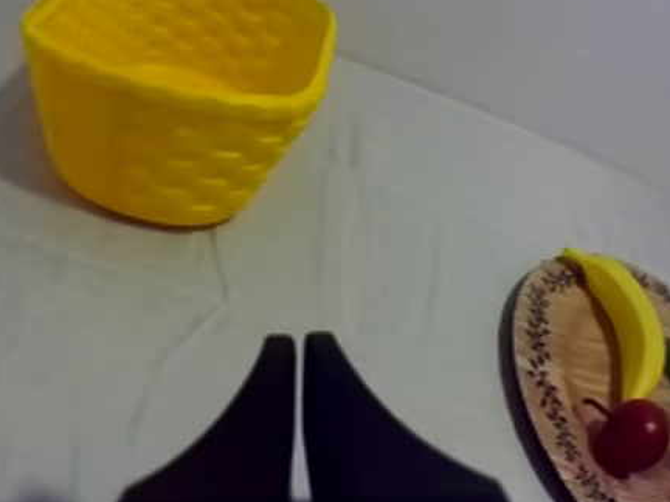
The distance from the camera to the banana located at 621,318 is 46.7 centimeters.
As for point 69,426 and the board located at 535,371, the farther away is the board located at 535,371.
The camera is separated from point 382,157 by 56.6 centimeters.
Point 262,147 sits 35.3 centimeters from the camera.
The estimated depth of point 362,222 from the camera is 48.1 centimeters.
From where the picture was taken, point 587,279 is about 50.4 centimeters away.
